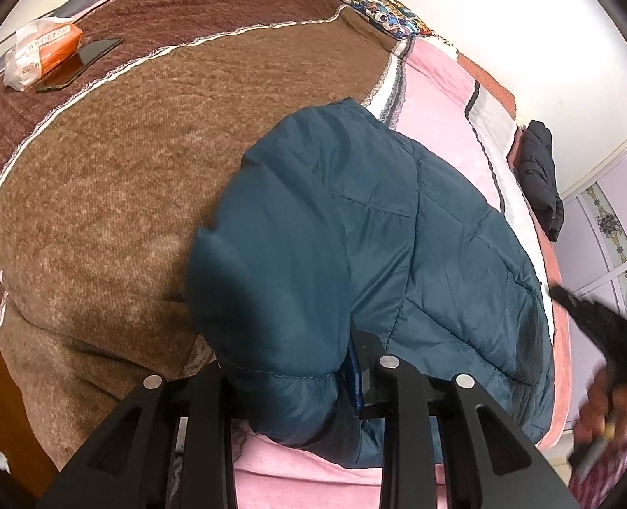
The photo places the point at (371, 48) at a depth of 66 cm.
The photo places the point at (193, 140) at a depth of 19 cm.
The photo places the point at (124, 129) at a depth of 16 cm.
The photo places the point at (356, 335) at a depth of 10 cm.
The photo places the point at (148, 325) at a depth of 13 cm.
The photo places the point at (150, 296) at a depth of 14 cm.
